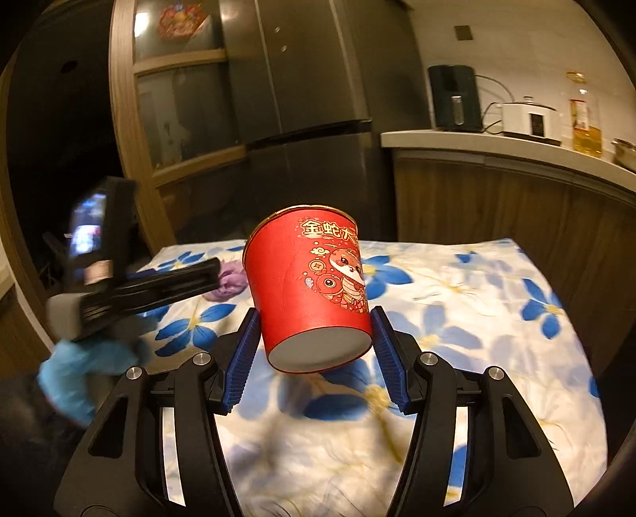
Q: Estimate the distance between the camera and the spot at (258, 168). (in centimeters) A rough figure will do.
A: 111 cm
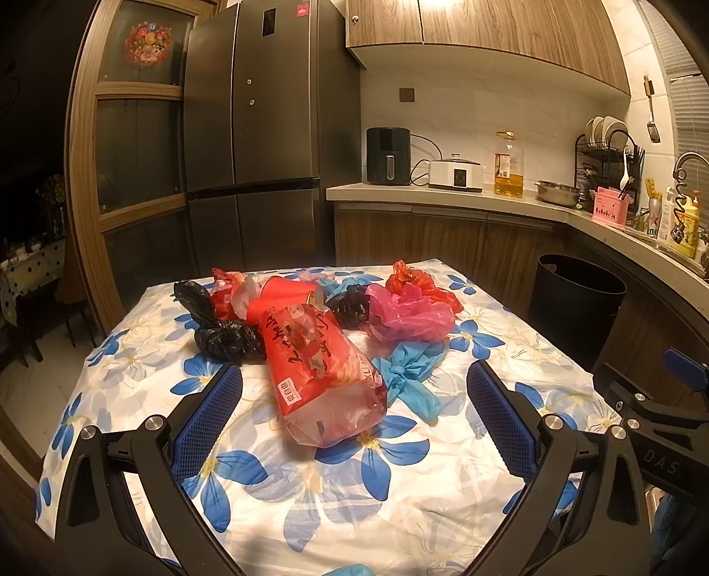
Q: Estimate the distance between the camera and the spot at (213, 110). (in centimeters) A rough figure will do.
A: 90 cm
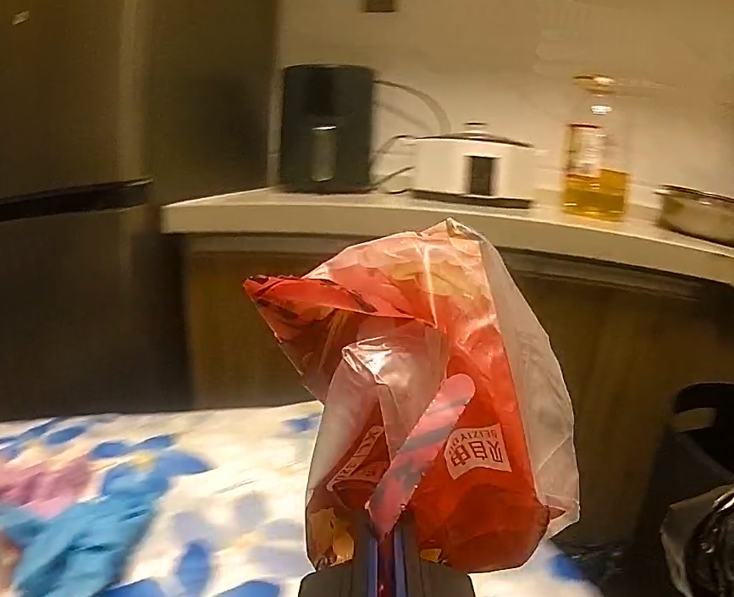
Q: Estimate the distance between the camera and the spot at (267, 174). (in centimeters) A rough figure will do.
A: 138 cm
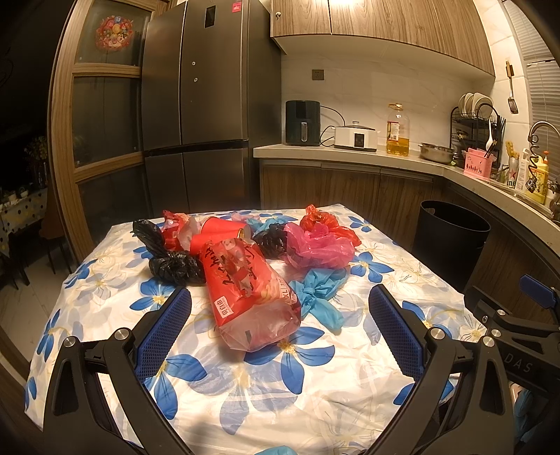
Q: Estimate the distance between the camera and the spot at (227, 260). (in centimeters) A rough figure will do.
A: 24 cm
